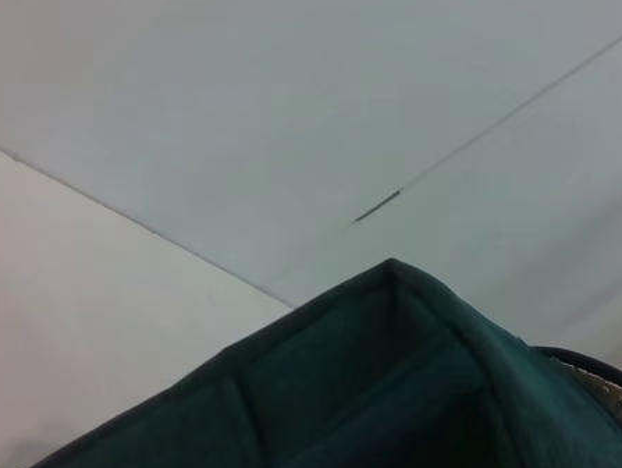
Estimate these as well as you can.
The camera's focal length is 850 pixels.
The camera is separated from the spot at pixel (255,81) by 49.9 centimetres.
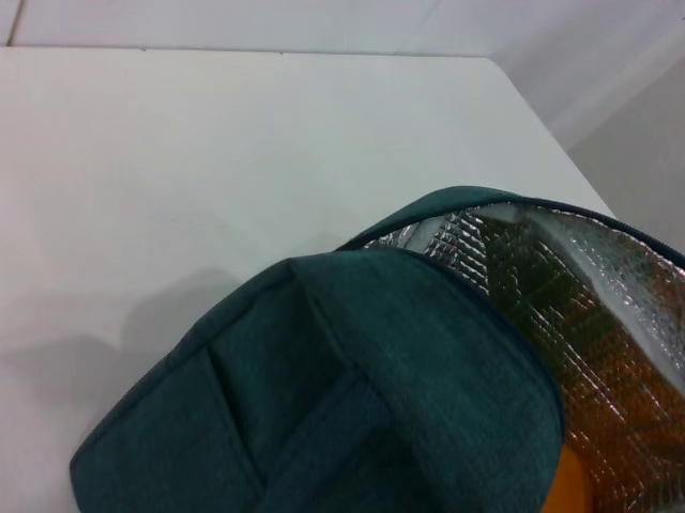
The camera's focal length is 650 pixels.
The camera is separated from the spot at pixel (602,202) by 78.9 centimetres.
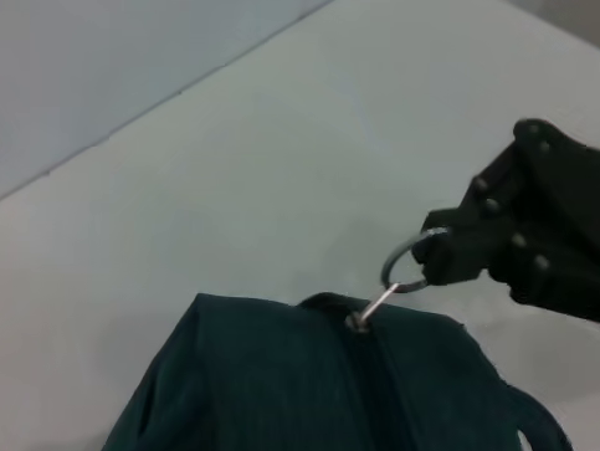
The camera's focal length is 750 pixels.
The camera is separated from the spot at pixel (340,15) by 70.7 centimetres.
